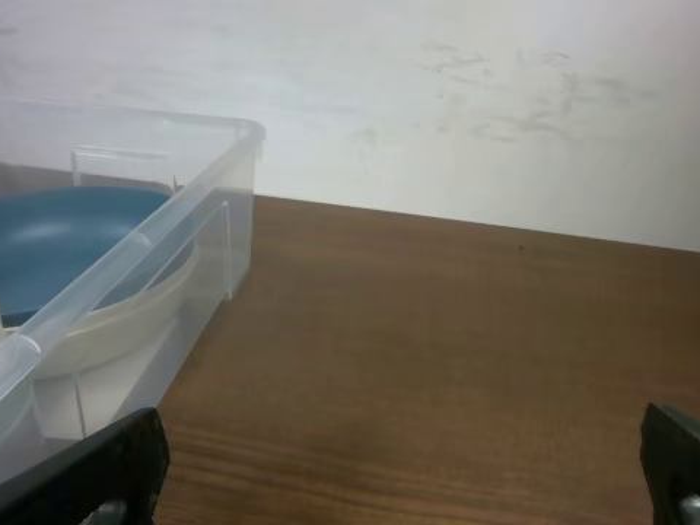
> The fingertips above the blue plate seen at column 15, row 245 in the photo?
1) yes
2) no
2
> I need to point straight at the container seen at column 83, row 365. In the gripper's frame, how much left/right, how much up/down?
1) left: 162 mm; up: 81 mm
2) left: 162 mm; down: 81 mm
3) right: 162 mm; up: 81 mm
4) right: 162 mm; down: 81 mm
2
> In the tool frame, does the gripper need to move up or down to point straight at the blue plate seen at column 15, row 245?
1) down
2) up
1
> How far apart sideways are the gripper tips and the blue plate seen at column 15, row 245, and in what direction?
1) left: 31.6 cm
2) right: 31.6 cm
1
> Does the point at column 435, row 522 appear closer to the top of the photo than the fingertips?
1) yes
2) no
2
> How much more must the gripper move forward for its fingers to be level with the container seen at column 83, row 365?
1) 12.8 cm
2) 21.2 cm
1
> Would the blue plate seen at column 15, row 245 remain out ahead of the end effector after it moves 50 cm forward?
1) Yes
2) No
2
